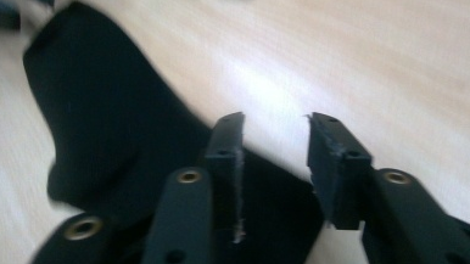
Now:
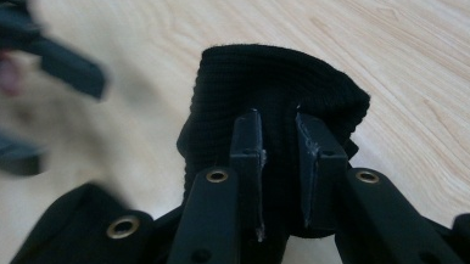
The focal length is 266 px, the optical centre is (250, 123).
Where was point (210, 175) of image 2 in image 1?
on the gripper
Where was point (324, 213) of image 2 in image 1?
on the gripper
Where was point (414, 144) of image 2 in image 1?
out of view
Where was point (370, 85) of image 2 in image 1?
out of view
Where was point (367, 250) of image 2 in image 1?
on the gripper
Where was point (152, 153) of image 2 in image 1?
out of view
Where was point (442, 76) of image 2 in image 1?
out of view
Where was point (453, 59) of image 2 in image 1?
out of view
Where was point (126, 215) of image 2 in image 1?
on the gripper
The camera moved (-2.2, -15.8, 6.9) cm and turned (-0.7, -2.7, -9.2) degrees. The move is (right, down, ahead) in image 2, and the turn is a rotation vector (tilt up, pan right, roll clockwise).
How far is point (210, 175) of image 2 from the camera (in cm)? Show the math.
In image 1: it moves with the camera, so can't triangulate
Depth ≈ 7.0 cm
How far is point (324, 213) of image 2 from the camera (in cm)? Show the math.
In image 1: it moves with the camera, so can't triangulate
Depth ≈ 7.9 cm
